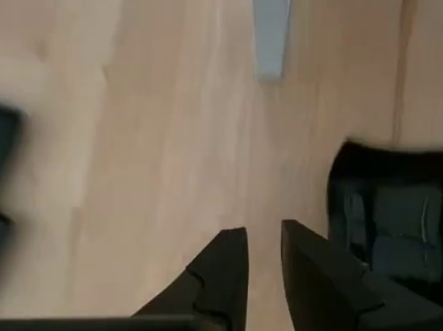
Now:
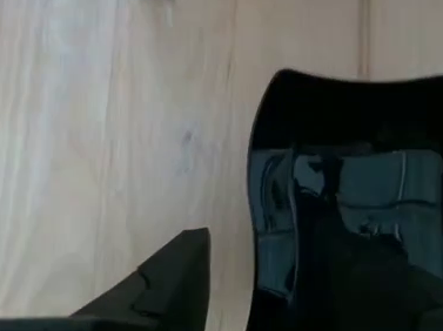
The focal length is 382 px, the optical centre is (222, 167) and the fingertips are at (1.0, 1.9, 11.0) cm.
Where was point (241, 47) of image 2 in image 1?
[321, 118]
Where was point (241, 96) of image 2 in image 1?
[319, 147]
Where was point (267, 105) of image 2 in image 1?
[337, 163]
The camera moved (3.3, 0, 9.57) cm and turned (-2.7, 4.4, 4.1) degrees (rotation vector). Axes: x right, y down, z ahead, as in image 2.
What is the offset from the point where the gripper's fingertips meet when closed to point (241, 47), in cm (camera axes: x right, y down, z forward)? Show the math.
Match in image 1: (321, 118)
Lens distortion: small
Without the rotation = (321, 118) rotated by (2.7, -4.4, -4.1) degrees = (287, 95)
Shift in y = 95 - 47 = 48 px
Pixels from centre = 95 - 167 = -72 px
Depth = (focal length * move down - pixels from centre * move ahead) / shift = (382 * 0 - (-72) * 9.57) / 48 = (0 - (-689.04)) / 48 = 689.04 / 48 = 14.4 cm
Right of the camera = (x - centre x) * depth / focal length = (241 - 222) * 14.4 / 382 = 0.7 cm
Down from the camera = (y - centre y) * depth / focal length = (47 - 167) * 14.4 / 382 = -4.5 cm
From the fingertips = (right, down, depth) - fingertips = (0.7, -4.5, 14.4) - (1.0, 1.9, 11.0) = (-0.3, -6.4, 3.4) cm
Is that point where the fingertips would close? no
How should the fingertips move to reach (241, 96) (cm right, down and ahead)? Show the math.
Match in image 1: (319, 147)
Lens distortion: small
Without the rotation = (319, 147) rotated by (2.7, -4.4, -4.1) degrees = (286, 124)
Shift in x = 286 - 241 = 45 px
Pixels from centre = 286 - 222 = 64 px
Depth = (focal length * move right - pixels from centre * move ahead) / shift = (382 * 3.3 - 64 * 9.57) / 45 = (1260.6 - 612.48) / 45 = 648.12 / 45 = 14.4 cm
Right of the camera = (x - centre x) * depth / focal length = (241 - 222) * 14.4 / 382 = 0.7 cm
Down from the camera = (y - centre y) * depth / focal length = (96 - 167) * 14.4 / 382 = -2.7 cm
From the fingertips = (right, down, depth) - fingertips = (0.7, -2.7, 14.4) - (1.0, 1.9, 11.0) = (-0.3, -4.6, 3.4) cm
Is that point where the fingertips would close? no
